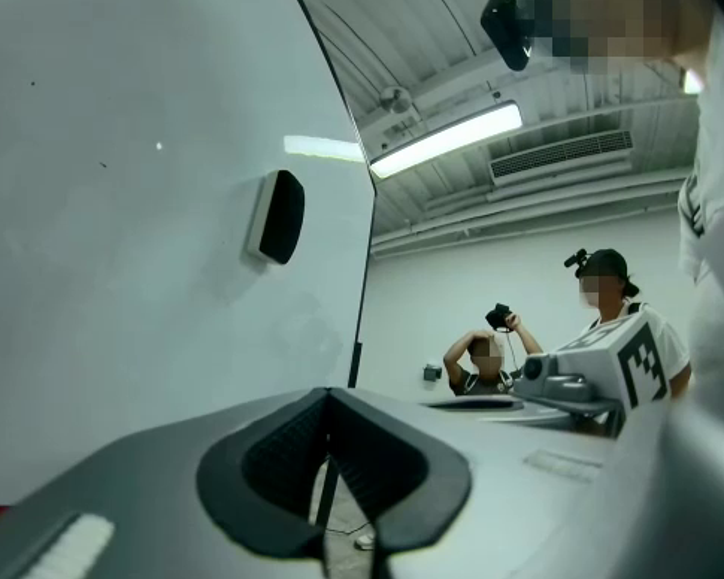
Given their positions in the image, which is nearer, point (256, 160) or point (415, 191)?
point (256, 160)

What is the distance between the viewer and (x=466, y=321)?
2.145 metres

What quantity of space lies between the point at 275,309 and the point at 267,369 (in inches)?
3.21

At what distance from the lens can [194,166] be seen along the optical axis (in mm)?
150

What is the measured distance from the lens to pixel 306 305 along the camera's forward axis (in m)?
0.364

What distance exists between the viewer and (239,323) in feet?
0.737

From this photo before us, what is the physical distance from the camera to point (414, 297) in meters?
2.501

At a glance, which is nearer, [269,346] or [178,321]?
[178,321]

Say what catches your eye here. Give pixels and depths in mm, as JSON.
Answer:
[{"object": "eraser", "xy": [279, 218], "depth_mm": 240}]

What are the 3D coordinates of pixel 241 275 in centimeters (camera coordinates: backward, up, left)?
(-22.2, 1.5, 13.0)

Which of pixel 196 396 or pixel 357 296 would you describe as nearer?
pixel 196 396

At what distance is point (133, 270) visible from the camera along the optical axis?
0.114 meters

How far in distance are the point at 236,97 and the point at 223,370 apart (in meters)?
0.299

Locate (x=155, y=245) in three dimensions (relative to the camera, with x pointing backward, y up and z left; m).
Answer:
(-0.129, 0.033, 0.156)

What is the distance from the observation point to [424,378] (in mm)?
2120

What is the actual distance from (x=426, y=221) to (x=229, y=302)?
2283 millimetres

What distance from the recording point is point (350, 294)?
1.875 ft

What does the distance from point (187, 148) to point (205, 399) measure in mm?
237
